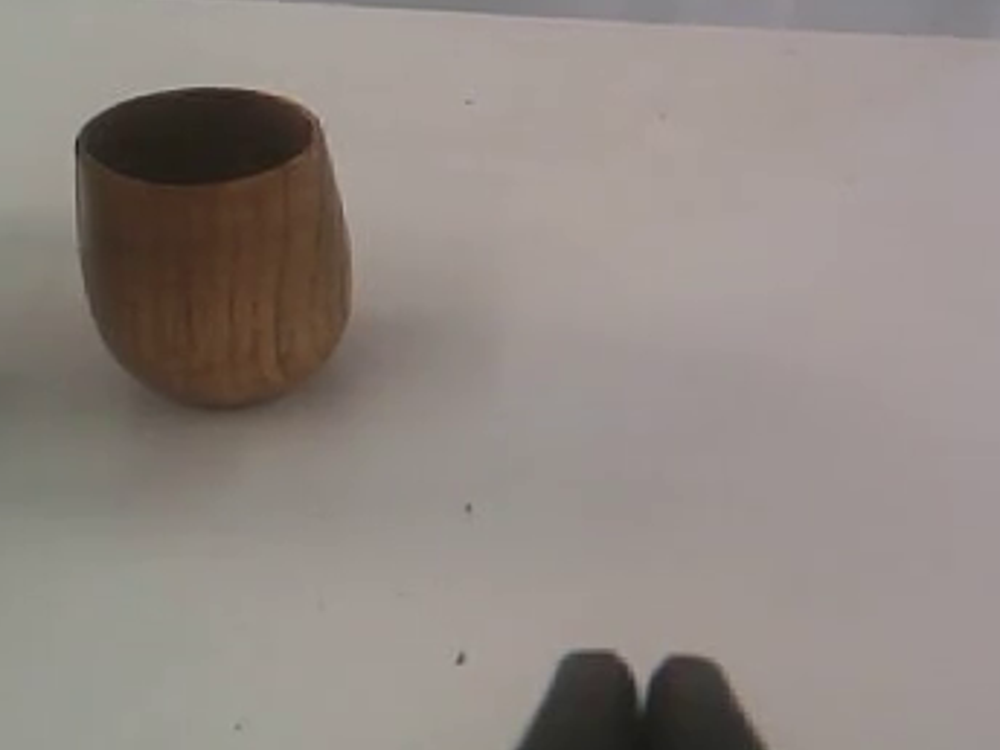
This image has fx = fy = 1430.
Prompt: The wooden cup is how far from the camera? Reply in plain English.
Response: It's about 414 mm away.

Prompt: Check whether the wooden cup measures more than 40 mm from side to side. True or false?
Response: True.

